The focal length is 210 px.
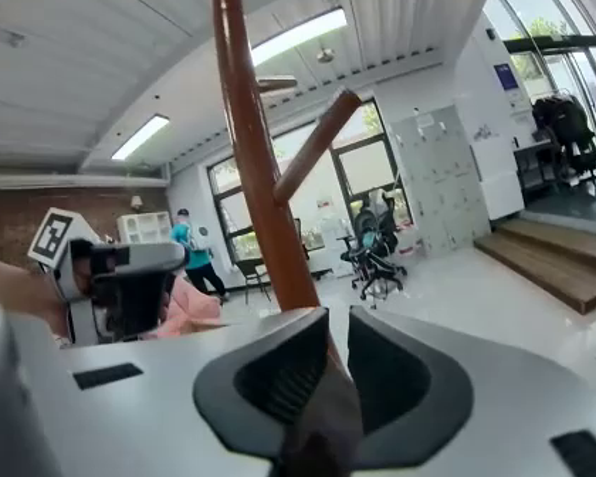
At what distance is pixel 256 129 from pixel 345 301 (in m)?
2.332

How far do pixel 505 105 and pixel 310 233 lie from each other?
12.826 feet

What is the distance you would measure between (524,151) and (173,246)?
3.926 meters

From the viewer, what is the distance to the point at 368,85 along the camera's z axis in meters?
2.722

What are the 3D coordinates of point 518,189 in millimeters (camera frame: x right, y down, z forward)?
(2772, -521, 1792)

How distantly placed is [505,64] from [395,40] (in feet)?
6.579

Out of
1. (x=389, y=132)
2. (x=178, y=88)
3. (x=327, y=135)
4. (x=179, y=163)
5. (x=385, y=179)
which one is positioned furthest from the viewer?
(x=179, y=163)

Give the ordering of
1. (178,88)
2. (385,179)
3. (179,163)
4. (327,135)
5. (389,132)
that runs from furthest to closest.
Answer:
(179,163) > (385,179) > (389,132) > (178,88) > (327,135)

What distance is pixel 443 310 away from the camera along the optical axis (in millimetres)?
1447

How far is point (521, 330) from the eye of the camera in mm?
838

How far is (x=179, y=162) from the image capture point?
4.128m

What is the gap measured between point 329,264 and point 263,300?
1.127 metres

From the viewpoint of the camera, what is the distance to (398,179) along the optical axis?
10.040ft

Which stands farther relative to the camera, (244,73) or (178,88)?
(178,88)

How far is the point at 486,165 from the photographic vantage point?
6.336ft

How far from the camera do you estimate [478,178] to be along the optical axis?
2.037 meters

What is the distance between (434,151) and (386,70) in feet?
5.162

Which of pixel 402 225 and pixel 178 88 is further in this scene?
pixel 402 225

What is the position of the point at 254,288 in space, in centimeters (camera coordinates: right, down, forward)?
(-77.6, 90.0, 388.3)

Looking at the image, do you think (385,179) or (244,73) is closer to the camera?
(244,73)

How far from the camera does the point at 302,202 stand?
371.1cm

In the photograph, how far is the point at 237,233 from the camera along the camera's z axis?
14.061ft

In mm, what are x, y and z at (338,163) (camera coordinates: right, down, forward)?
(660, -1248, 3388)
